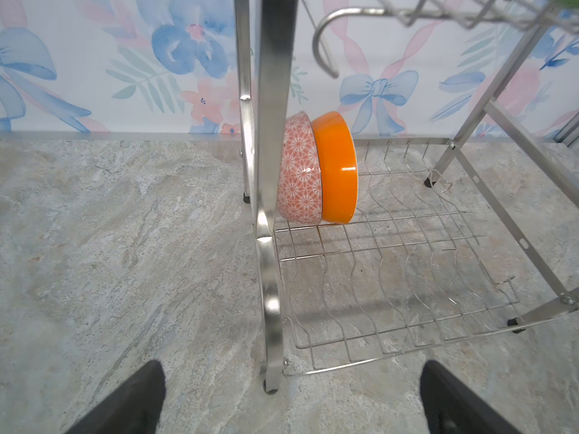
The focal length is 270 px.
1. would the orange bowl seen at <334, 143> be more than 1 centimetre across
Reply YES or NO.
YES
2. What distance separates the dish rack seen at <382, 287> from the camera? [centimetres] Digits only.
34.2
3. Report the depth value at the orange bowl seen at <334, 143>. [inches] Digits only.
10.1
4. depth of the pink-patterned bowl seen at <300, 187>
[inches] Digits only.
10.0
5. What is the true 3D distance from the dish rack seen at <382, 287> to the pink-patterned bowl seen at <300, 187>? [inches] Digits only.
6.9
